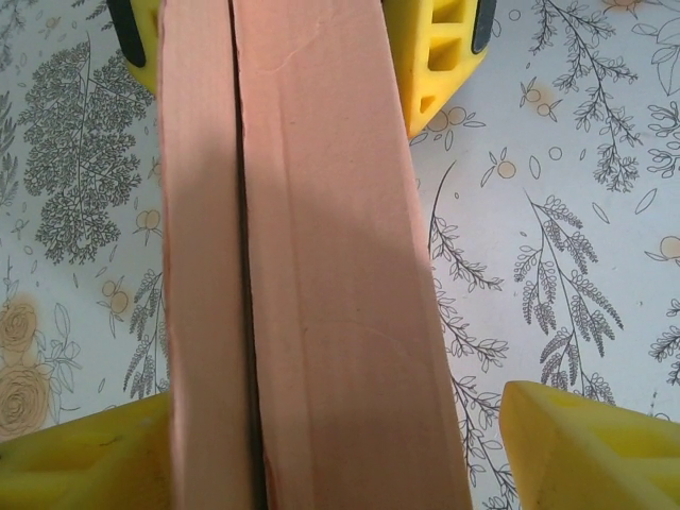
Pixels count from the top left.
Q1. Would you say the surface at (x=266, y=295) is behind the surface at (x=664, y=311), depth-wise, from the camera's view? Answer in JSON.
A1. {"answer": false}

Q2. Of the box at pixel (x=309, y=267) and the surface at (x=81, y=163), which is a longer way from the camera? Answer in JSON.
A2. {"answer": "surface at (x=81, y=163)"}

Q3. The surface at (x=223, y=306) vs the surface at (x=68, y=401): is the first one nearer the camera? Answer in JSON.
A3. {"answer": true}

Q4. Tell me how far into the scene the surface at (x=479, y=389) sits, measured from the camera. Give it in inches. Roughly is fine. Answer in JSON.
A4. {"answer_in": 7}

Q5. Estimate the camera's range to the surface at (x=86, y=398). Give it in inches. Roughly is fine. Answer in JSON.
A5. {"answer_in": 8}

